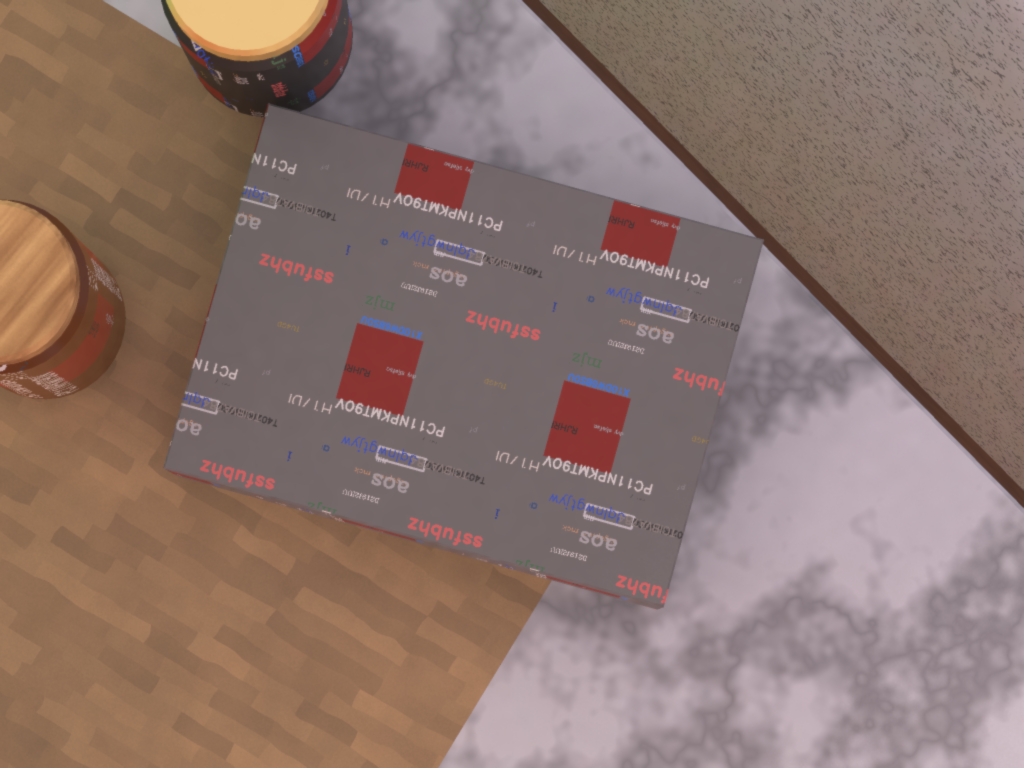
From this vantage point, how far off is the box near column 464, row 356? 1.33 m
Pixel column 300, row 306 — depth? 1.33 m
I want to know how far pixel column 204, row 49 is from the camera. 1.28 m
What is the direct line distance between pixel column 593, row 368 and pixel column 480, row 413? 0.05 m
